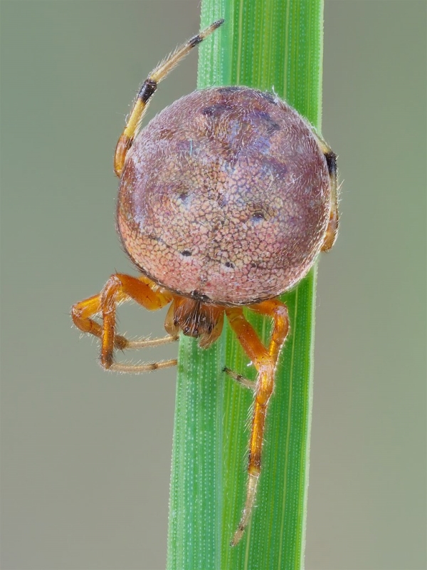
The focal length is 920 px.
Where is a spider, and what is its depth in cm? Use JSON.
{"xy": [218, 226], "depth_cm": 2.4}
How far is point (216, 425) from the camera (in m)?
0.03
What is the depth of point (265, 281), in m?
0.03
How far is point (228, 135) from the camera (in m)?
0.02
